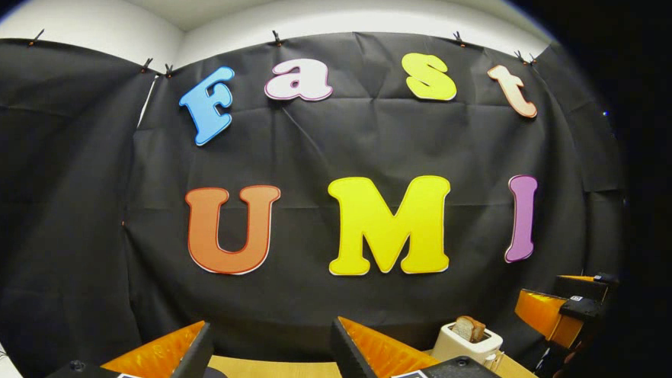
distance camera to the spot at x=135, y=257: 57.8 centimeters.
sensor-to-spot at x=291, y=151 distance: 68.9 centimeters.
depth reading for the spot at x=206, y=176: 69.4 centimeters.
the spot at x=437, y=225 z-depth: 59.2 centimeters.
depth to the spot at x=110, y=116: 57.7 centimeters.
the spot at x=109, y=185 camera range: 55.9 centimeters.
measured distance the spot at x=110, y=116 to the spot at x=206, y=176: 51.5 centimeters.
